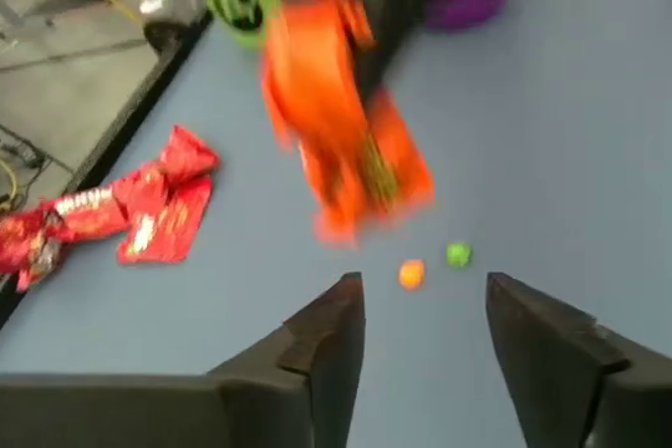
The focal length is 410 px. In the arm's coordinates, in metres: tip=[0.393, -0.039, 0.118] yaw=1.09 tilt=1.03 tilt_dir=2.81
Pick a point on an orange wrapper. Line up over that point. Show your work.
Orange wrapper: pixel (367, 173)
Where the gripper would land: (469, 409)
Offset right in the image ~ -0.008 m
Offset up in the image ~ 0.021 m
Image right, in the arm's axes = (cos(yaw), sin(yaw)) = (cos(1.09), sin(1.09)) = (0.462, 0.887)
Image up, in the arm's axes = (-sin(yaw), cos(yaw)) = (-0.887, 0.462)
Move = offset right * image right + offset up * image up = -0.008 * (0.462, 0.887) + 0.021 * (-0.887, 0.462) = (-0.022, 0.003) m
New position = tip + move = (0.393, -0.039) + (-0.022, 0.003) = (0.371, -0.036) m
Distance to move = sqrt((-0.022)**2 + 0.003**2) = 0.022 m
Lined up to begin with (within 0.02 m)? 0.022 >= 0.02, so no
